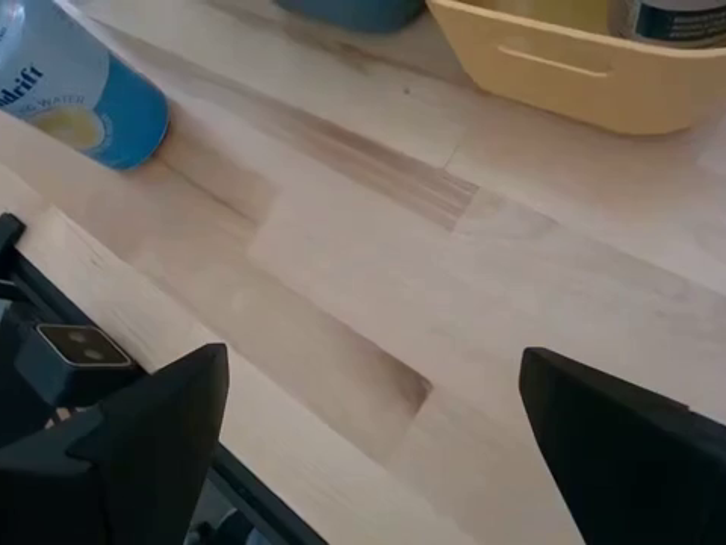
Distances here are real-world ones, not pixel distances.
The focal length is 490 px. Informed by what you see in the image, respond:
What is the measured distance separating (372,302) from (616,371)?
0.11 m

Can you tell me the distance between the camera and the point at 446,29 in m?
0.21

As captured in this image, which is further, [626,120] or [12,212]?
[12,212]

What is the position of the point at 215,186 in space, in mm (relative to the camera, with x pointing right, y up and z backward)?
(-94, 54, -303)

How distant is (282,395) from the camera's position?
25.8cm

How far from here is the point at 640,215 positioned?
222mm

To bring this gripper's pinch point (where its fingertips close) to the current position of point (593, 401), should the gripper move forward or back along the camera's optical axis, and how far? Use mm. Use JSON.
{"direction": "back", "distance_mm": 26}

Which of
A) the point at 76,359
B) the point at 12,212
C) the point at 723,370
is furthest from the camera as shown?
the point at 12,212

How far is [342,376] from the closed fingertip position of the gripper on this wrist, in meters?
0.14

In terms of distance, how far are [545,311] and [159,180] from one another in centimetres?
25.1

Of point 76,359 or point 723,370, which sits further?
point 76,359

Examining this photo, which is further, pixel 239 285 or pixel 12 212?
pixel 12 212

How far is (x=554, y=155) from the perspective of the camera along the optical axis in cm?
24.0

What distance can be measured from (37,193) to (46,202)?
0.050 feet

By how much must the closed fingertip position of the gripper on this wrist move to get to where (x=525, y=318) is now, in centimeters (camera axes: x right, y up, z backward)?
(7.1, -0.2, -11.8)

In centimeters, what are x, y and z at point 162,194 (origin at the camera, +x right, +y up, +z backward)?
(-13.4, 5.2, -31.7)

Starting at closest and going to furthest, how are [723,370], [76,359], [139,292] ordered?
1. [723,370]
2. [76,359]
3. [139,292]

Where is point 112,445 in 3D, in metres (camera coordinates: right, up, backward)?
(-0.031, -0.022, -0.059)

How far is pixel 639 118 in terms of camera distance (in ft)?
0.67

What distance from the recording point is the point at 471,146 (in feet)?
0.83

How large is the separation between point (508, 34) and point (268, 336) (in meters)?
0.18

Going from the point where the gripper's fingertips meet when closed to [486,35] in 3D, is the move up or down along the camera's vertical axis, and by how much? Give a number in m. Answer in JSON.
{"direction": "up", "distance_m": 0.112}

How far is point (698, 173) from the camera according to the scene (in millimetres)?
219

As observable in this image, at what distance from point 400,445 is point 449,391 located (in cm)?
3.5

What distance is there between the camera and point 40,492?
0.04m

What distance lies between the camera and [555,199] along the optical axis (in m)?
0.23

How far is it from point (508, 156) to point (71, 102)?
0.775ft
